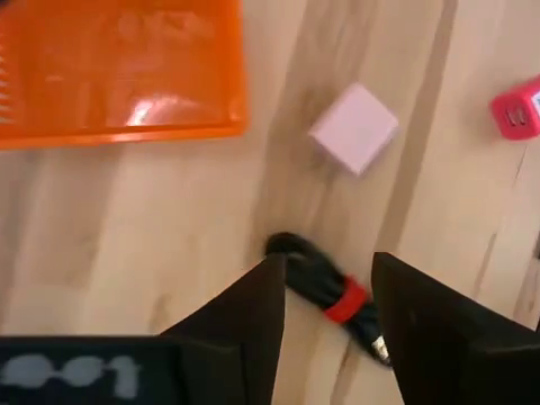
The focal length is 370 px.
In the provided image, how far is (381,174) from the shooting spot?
9.96 inches

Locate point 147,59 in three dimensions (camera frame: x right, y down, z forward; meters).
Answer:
(-0.076, -0.090, 0.235)

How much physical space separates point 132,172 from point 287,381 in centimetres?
18.0

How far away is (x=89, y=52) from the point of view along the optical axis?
0.764ft

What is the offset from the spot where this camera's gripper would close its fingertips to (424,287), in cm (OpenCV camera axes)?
(1.5, -0.2, -3.1)

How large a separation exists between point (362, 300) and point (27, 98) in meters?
0.247

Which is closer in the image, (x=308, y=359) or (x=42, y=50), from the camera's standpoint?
(x=42, y=50)

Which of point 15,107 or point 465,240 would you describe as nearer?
point 15,107

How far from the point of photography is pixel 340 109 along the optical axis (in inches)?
8.75

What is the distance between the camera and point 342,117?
0.222 m

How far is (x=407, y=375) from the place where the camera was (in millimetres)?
78

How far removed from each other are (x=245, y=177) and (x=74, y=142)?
100 mm

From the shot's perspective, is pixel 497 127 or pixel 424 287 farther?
pixel 497 127

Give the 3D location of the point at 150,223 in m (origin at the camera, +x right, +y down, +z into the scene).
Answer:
(-0.078, 0.014, 0.246)

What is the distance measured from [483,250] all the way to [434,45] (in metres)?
0.155

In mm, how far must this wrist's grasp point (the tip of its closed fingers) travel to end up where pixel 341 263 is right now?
153

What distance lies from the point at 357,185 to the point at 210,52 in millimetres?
131

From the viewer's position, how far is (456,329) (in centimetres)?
6.0

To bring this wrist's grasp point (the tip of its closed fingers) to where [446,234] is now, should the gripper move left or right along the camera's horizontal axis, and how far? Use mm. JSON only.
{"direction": "right", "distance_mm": 111}

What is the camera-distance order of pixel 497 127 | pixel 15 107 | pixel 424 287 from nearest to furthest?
1. pixel 424 287
2. pixel 15 107
3. pixel 497 127

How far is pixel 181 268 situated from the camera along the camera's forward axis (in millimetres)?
249

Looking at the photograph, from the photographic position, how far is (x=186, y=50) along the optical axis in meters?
0.236

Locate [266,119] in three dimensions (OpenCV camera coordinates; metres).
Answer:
(-0.002, -0.055, 0.245)

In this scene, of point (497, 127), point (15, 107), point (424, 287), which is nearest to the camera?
point (424, 287)

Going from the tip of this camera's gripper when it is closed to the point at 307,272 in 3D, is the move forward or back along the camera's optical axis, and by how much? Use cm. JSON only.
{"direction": "forward", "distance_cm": 12.8}

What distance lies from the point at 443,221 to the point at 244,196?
5.76 inches

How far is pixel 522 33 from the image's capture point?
0.826 ft
